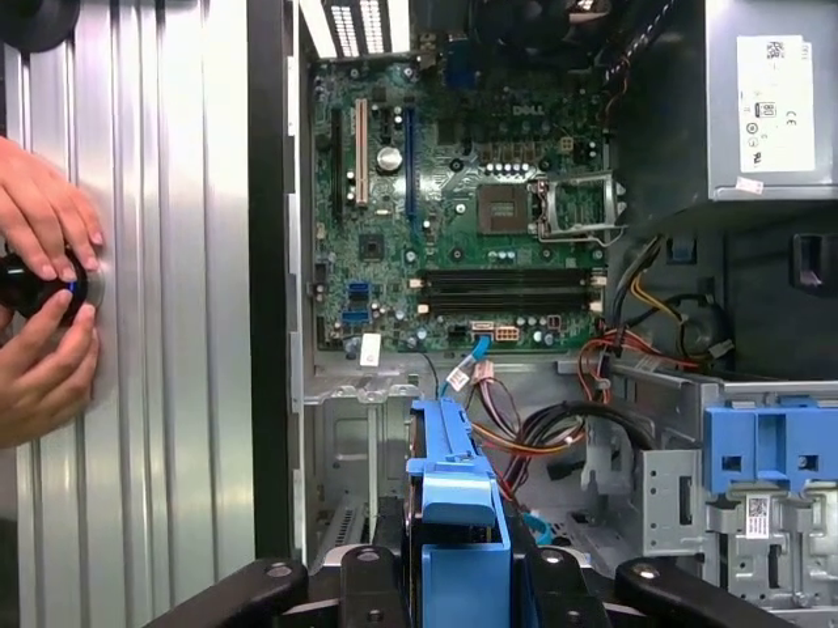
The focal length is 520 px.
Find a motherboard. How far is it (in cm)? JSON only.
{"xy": [464, 189], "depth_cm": 43.6}
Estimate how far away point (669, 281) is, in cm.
44.6
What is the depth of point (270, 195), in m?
0.279
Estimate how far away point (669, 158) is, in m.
0.340
